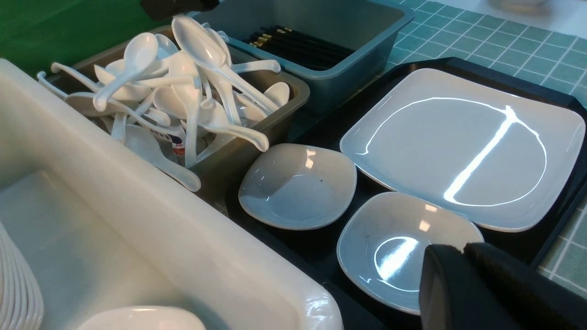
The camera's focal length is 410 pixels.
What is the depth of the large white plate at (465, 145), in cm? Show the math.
Actual span ≈ 25.1 cm
Edges: (374, 106), (564, 184)
Apparent span = √((564 - 374)² + (184 - 106)²) = 205 px
Distance from the camera = focal length · actual span / apparent span = 410 · 25.1 / 205 = 50.2 cm
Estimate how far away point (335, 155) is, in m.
0.498
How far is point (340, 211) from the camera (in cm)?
44.9
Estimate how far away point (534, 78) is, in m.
0.634
